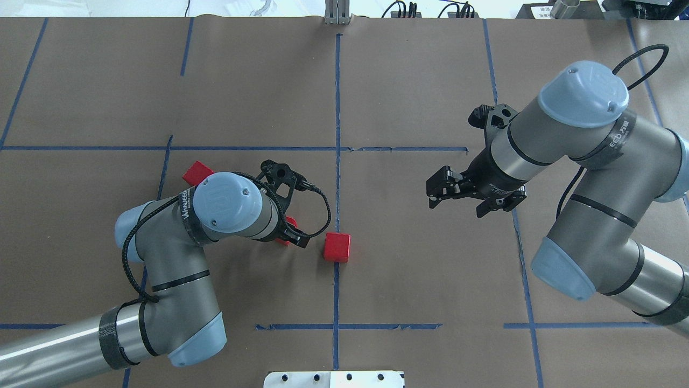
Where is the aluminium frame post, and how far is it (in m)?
(336, 12), 0.993 m
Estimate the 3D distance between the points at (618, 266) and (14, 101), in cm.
127.6
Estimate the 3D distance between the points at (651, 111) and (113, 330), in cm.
121.0
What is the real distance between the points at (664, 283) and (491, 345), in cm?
39.0
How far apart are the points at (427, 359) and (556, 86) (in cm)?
55.3
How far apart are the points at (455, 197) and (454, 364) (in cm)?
35.2
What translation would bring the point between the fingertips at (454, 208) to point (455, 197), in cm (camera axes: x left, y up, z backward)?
1.8, 2.0, 6.9
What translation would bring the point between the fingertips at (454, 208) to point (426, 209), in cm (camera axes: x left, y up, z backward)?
1.4, -0.9, -17.4
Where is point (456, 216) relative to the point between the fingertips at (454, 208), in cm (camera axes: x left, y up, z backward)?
-5.3, -2.6, -16.6
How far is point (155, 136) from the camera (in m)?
0.900
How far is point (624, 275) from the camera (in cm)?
42.3
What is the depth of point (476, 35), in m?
1.023
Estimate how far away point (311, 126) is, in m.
0.922
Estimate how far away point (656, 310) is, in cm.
42.9
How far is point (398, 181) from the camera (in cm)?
86.8
